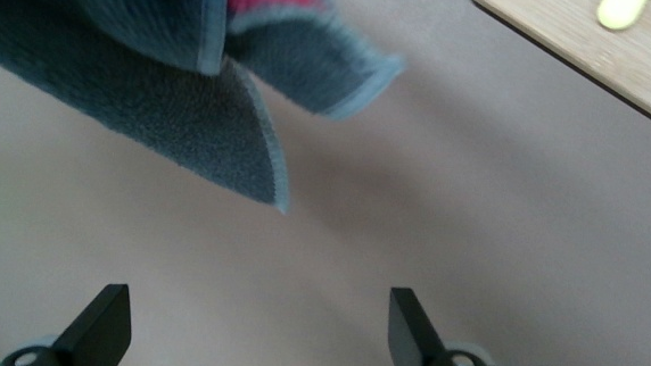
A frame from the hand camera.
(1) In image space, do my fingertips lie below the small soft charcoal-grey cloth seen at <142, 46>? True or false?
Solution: true
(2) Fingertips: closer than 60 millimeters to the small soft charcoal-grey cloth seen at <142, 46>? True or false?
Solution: false
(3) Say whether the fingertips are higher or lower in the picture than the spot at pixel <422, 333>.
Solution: higher
